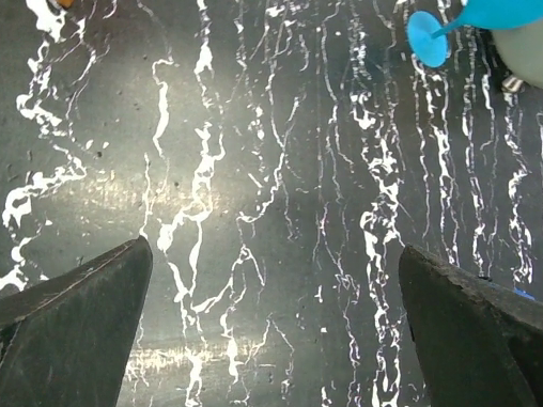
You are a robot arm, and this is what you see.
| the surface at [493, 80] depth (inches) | 24 |
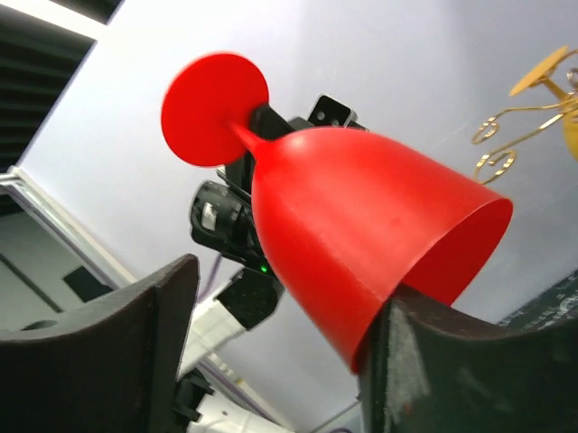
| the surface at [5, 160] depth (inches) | 100 |
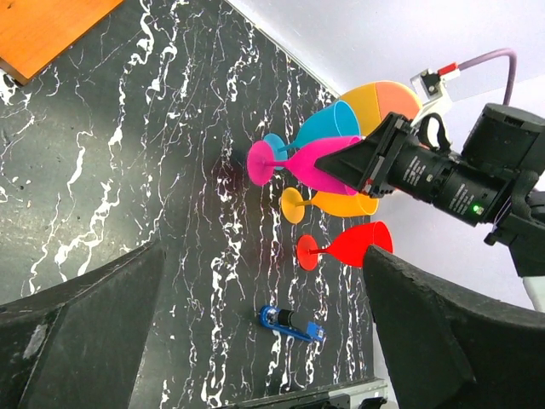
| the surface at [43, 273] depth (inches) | 14 |
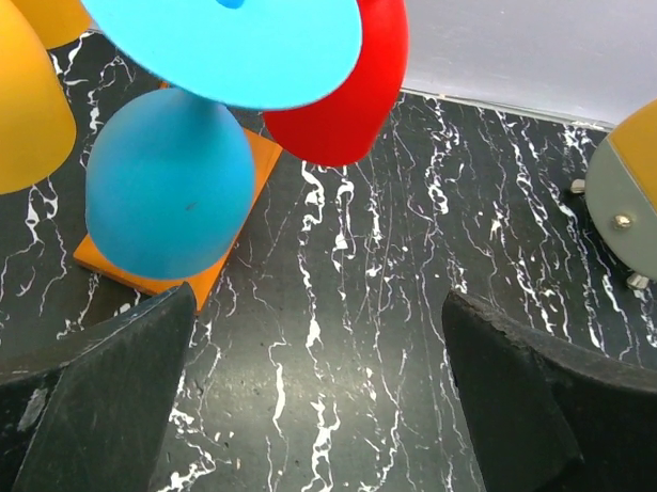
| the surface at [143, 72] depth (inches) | 19 |
